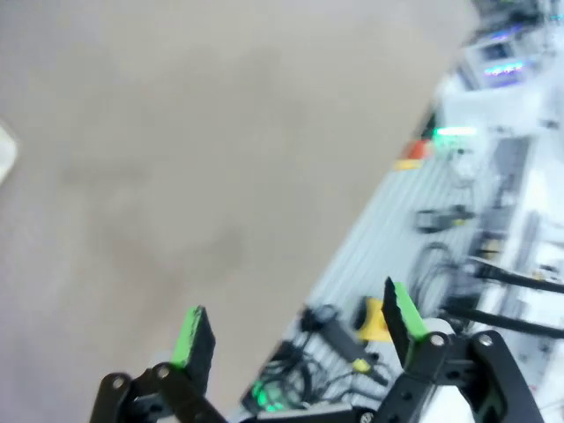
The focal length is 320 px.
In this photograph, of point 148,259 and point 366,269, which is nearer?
point 148,259

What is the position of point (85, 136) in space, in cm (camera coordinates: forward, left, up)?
(24.3, 17.8, 7.2)

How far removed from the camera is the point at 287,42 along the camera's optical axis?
0.33m

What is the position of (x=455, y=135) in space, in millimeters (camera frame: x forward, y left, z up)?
(634, -388, 184)

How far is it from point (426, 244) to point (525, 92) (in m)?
0.42

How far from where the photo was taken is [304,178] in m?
0.36

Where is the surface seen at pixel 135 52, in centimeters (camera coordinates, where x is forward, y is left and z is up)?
(25.4, 14.1, 15.7)

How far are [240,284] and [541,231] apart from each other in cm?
104.2

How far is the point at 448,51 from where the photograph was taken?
19.71 inches

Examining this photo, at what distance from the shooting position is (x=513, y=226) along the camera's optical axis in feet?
2.64

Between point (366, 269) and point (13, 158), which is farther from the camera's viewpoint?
point (366, 269)

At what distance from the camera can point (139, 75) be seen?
0.26 metres

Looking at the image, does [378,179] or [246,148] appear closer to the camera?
[246,148]

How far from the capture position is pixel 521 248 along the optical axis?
81.1 cm

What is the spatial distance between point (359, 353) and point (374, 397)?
188mm

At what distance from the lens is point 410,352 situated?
0.333ft

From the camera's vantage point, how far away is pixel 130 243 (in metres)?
0.27

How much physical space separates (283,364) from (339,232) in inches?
10.03

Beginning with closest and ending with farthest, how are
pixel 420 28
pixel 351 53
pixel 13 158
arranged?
pixel 13 158 → pixel 351 53 → pixel 420 28

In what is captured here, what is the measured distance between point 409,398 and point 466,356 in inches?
1.28

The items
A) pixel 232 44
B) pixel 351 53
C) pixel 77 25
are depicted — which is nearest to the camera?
pixel 77 25

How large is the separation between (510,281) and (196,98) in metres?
0.86

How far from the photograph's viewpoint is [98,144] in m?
0.25
